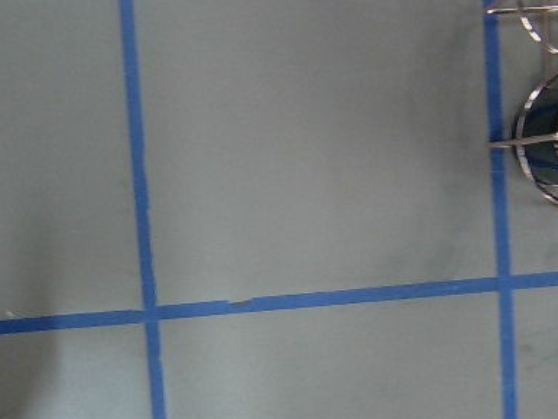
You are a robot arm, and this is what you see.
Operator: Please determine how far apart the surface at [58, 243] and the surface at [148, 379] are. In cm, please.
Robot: About 11.3 centimeters, straight-line.
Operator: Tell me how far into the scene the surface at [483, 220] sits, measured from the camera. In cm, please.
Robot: The surface at [483, 220] sits about 46.1 centimeters away.
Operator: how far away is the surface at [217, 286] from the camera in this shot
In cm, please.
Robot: It's about 45.8 centimeters away.
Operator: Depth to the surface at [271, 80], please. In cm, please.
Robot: I'd estimate 45.5 centimeters.
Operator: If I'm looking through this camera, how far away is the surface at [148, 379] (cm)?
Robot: I'd say 45.9 centimeters.
